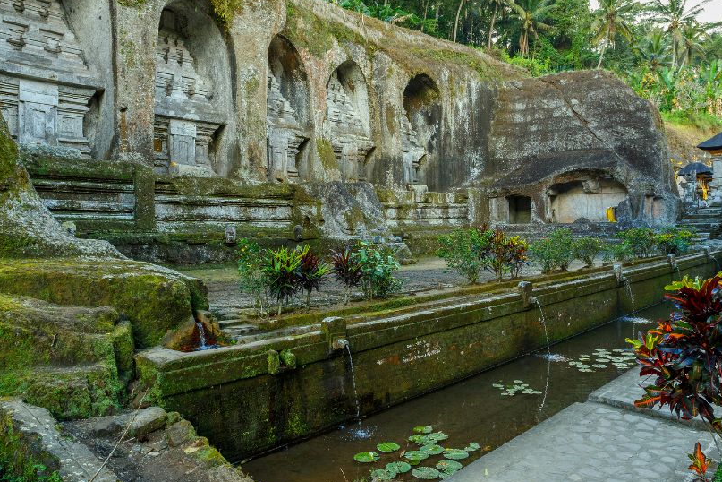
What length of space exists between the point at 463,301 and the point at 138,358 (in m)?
4.23

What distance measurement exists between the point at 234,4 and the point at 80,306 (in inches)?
499

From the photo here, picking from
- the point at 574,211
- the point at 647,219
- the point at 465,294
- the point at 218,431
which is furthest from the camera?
the point at 574,211

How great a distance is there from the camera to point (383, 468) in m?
4.56

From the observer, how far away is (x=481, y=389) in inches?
261

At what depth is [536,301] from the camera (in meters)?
8.13

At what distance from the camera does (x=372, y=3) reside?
30.7 m

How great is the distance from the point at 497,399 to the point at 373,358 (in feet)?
5.65

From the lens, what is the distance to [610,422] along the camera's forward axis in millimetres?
4539

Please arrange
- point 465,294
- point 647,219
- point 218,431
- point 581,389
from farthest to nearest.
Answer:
point 647,219
point 465,294
point 581,389
point 218,431

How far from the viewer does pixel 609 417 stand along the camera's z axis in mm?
4658

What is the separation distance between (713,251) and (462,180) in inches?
432

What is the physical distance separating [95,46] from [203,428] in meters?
12.2

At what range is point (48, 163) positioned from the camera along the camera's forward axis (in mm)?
8803

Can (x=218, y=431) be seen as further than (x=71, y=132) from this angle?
No

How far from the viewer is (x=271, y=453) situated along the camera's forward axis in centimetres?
486

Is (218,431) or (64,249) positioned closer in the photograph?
(218,431)

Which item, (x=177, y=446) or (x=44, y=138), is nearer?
(x=177, y=446)

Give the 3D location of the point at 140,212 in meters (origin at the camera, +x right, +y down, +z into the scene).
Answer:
(-3.98, -0.53, 9.77)

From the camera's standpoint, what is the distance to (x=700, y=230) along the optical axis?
18.0m

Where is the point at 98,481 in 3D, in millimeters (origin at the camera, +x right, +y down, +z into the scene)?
(-1301, 1194, 2754)

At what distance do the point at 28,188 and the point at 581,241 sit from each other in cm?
1014

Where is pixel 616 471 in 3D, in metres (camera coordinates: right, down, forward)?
(1.79, 1.61, 3.66)
